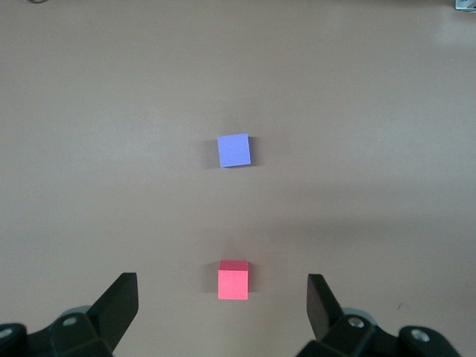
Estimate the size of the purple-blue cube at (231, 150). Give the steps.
Real size ~ 6.2 cm
Endpoints: (218, 152), (249, 148)
Size in pixels = sqrt((249 - 218)**2 + (152 - 148)**2) = 31 px
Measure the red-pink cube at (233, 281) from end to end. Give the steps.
Real size ~ 7.7 cm
Endpoints: (233, 261), (233, 299)
Size in pixels = 299 - 261 = 38 px
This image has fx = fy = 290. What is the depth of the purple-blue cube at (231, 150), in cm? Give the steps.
Depth = focal length * real size / size in pixels = 290 * 6.2 / 31 = 58.0 cm
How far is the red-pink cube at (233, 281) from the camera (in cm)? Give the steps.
Depth = focal length * real size / size in pixels = 290 * 7.7 / 38 = 58.8 cm
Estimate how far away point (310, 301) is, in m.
0.142
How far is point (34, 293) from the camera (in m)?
0.649
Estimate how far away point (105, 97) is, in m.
0.621
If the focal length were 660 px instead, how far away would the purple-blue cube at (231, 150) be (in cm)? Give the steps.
Depth = focal length * real size / size in pixels = 660 * 6.2 / 31 = 132.0 cm
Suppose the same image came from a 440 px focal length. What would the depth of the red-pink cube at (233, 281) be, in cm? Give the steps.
Depth = focal length * real size / size in pixels = 440 * 7.7 / 38 = 89.2 cm
